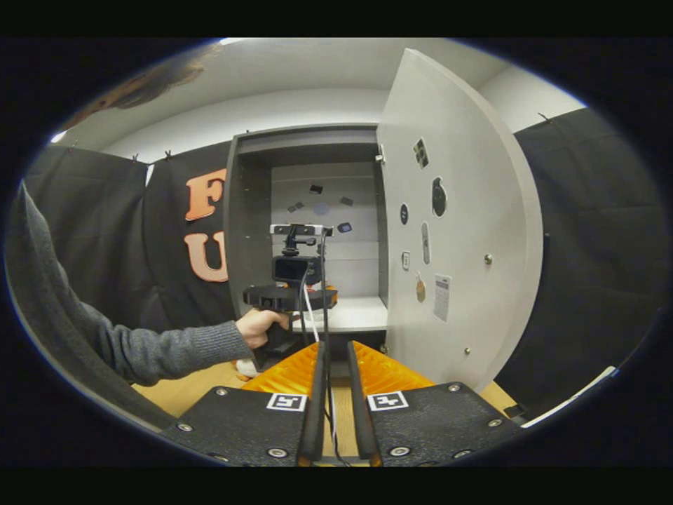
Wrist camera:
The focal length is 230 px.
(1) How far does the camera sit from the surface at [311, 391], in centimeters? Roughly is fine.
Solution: That's 8 centimeters.
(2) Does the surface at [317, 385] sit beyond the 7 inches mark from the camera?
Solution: no
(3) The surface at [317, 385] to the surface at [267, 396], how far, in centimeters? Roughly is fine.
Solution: Looks like 3 centimeters.
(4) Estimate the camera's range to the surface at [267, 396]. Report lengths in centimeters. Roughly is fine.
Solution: 7 centimeters, roughly.
